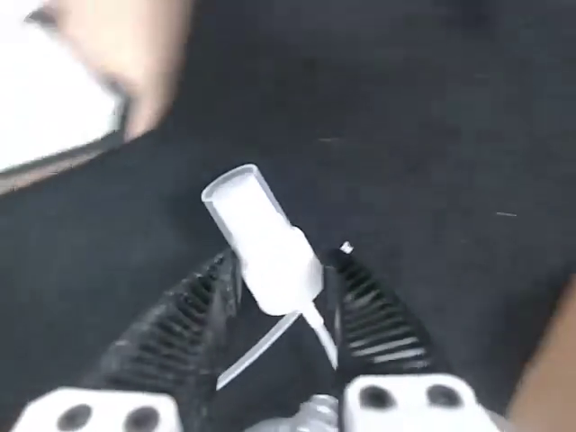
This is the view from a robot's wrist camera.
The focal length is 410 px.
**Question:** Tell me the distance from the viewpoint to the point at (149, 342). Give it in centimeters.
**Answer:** About 9.3 cm.

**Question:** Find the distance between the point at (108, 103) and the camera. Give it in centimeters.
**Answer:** About 12.0 cm.

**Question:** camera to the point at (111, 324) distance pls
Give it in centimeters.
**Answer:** About 14.1 cm.

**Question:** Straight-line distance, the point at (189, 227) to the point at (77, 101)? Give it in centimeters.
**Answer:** About 4.9 cm.

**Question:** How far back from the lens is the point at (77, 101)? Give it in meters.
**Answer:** About 0.117 m.

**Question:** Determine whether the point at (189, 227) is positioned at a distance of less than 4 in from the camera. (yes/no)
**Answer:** No.

